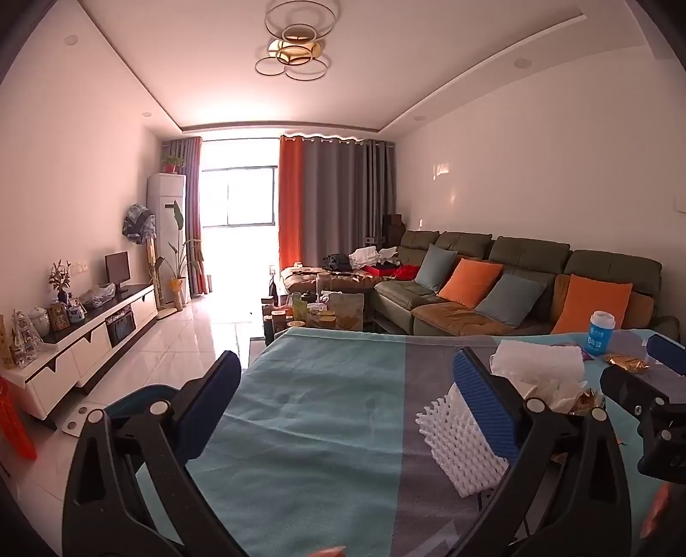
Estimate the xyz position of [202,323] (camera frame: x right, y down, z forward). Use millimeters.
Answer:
(-1539, 509, 2490)

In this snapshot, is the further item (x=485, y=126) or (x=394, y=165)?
(x=394, y=165)

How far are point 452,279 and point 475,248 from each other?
0.384 metres

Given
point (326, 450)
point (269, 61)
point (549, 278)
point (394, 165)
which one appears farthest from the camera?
point (394, 165)

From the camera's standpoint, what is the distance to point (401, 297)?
2194mm

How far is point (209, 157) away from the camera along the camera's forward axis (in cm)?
330.9

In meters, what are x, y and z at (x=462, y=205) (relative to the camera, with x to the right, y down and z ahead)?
(1.232, -0.744, 2.559)

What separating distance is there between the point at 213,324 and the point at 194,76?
259.3 cm

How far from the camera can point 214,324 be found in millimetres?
2492

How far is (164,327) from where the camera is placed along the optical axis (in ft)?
7.419

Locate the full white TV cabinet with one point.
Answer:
(86, 343)

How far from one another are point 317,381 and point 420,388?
0.143 metres

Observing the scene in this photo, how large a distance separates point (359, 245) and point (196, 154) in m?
2.834

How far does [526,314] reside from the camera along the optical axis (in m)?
1.385

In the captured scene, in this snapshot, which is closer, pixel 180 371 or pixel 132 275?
pixel 180 371

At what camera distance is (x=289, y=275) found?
2910 millimetres

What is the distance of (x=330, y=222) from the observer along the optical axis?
3853 mm

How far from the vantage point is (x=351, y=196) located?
3.850 m

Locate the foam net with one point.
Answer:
(463, 450)
